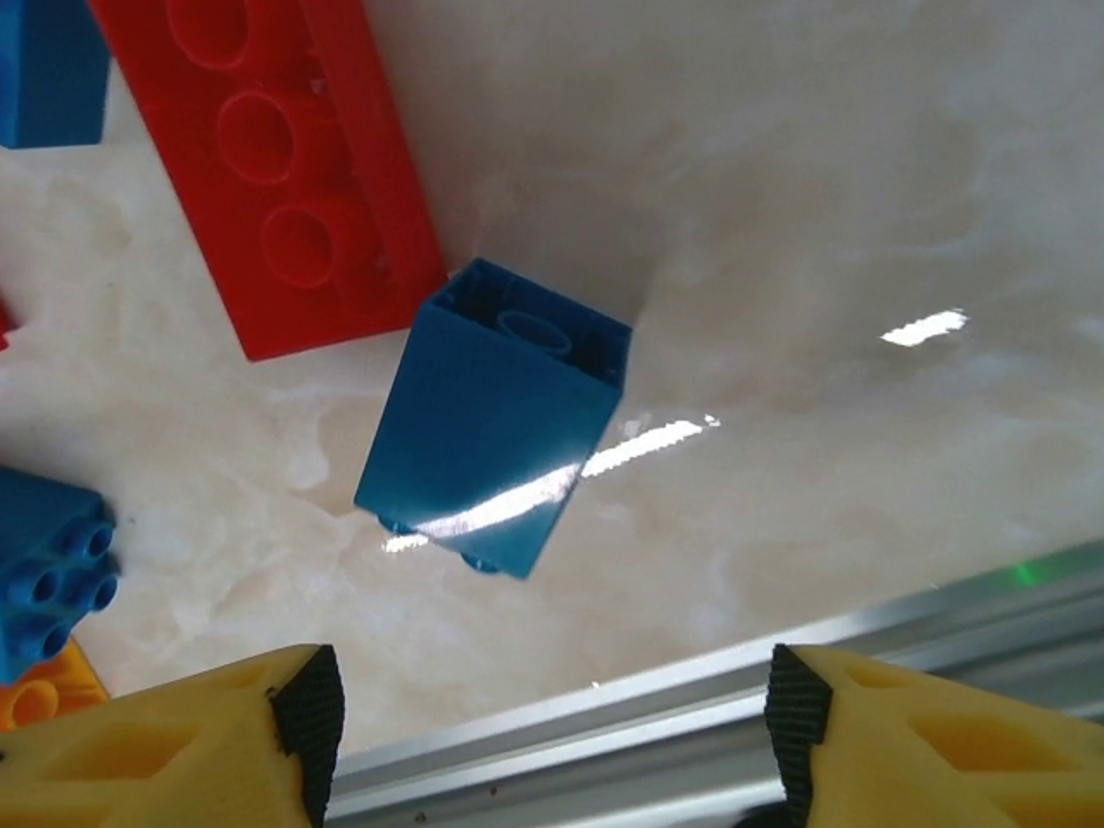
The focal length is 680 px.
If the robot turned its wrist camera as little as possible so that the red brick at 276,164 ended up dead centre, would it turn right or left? left
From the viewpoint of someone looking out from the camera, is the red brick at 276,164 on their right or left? left
